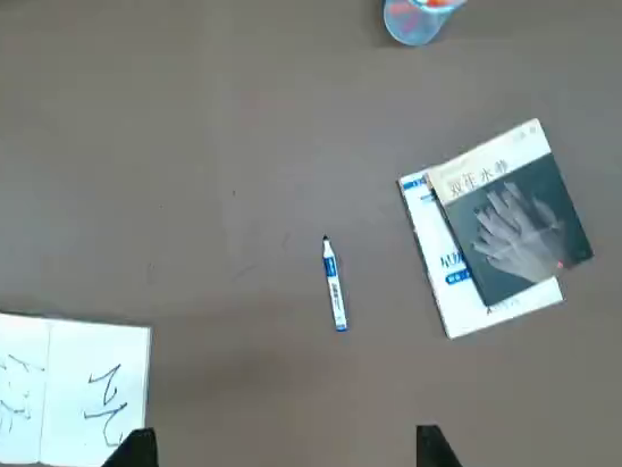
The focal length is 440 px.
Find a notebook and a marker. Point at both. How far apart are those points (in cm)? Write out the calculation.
Notebook: pixel (45, 386), depth ≈ 61.7 cm
Marker: pixel (334, 284), depth ≈ 62.3 cm
Offset in the image plane ≈ 43.3 cm
Depth offset = 62.3 - 61.7 = 0.6 cm
Total distance = sqrt(offset in the image plane^2 + depth offset^2) = sqrt(43.3^2 + 0.6^2) = 43.3 cm
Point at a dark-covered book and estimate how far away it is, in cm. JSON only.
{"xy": [518, 227], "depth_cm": 60.1}
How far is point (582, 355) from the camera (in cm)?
64.4
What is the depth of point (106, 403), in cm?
62.5
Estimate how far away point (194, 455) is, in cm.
64.4
